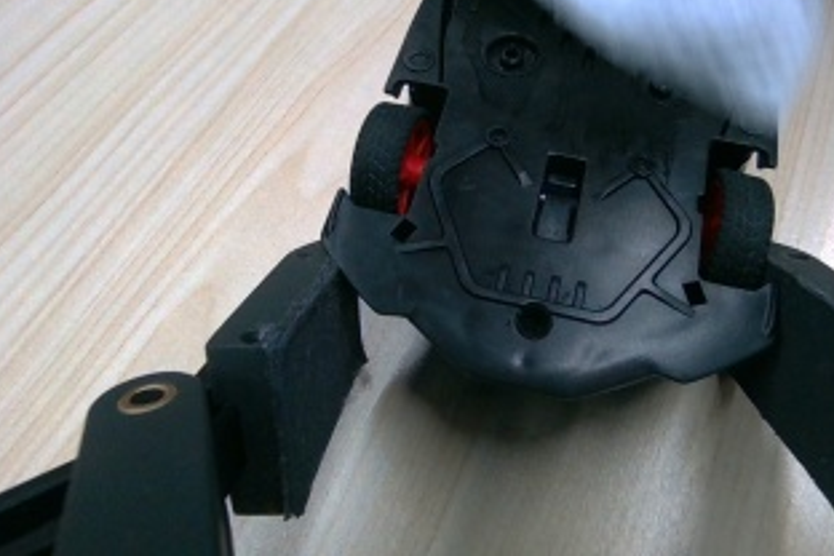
Is the small black toy car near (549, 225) less than 0.05 m wide?
1: No 2: Yes
1
Must the small black toy car go left or right to be in the horizontal centre of the picture?
1: left 2: right
1
